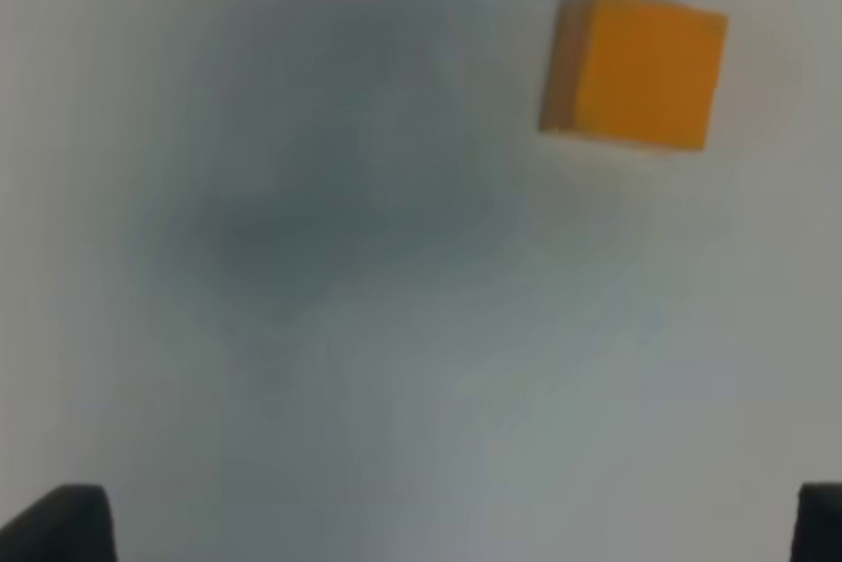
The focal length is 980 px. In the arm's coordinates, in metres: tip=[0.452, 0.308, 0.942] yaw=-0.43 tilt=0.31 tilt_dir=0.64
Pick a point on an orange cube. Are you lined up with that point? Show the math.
Orange cube: at (635, 67)
Spot straight below the gripper: (350, 291)
Gap right in the image ~ 0.082 m
Gap up in the image ~ 0.068 m
Image right, in the arm's axes = (cos(yaw), sin(yaw)) = (cos(-0.43), sin(-0.43)) = (0.909, -0.417)
Image up, in the arm's axes = (-sin(yaw), cos(yaw)) = (0.417, 0.909)
Move = gap right * image right + gap up * image up = 0.082 * (0.909, -0.417) + 0.068 * (0.417, 0.909) = (0.103, 0.028) m
Target = tip + move = (0.452, 0.308) + (0.103, 0.028) = (0.555, 0.336) m
Length of the move = sqrt(0.103**2 + 0.028**2) = 0.107 m
Lined up (within 0.02 m)? 0.107 >= 0.02, so no
